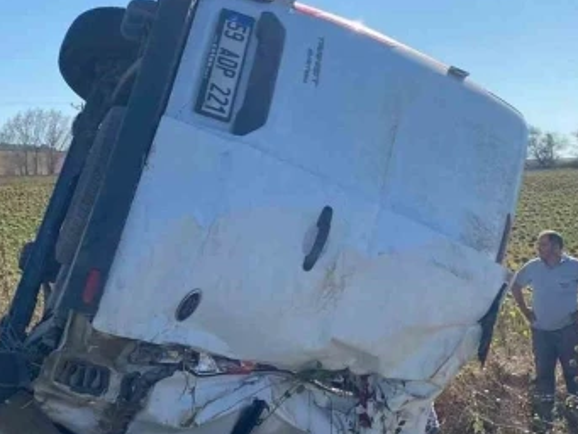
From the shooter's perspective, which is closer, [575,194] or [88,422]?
[88,422]

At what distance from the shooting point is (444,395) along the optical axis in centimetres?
623

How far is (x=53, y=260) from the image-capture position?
4.68m

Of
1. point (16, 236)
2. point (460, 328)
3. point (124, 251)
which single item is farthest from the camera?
point (16, 236)

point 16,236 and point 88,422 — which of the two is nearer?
point 88,422

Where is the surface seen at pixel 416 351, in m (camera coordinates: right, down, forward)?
(0.48, 0.51, 4.03)

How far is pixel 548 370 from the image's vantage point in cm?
743

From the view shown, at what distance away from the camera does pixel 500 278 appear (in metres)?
4.20

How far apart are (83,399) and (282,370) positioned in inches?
28.6

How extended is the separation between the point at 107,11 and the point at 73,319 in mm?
1674

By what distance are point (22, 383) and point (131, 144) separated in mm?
1085

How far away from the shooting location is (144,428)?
3637 millimetres

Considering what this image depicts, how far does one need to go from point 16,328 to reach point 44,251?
0.38m

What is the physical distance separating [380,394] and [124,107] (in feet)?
4.94

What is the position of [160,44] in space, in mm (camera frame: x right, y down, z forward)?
(-461, -616, 3709)

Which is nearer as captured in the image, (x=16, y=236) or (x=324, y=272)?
(x=324, y=272)

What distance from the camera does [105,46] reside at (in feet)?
15.6

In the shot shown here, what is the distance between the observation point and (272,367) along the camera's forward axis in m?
3.79

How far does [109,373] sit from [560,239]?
5088mm

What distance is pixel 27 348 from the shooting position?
4.06m

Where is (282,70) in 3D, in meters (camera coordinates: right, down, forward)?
(-0.03, -0.54, 3.86)

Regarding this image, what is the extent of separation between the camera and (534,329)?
24.8 ft

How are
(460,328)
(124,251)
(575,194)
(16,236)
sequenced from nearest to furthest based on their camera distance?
(124,251)
(460,328)
(16,236)
(575,194)
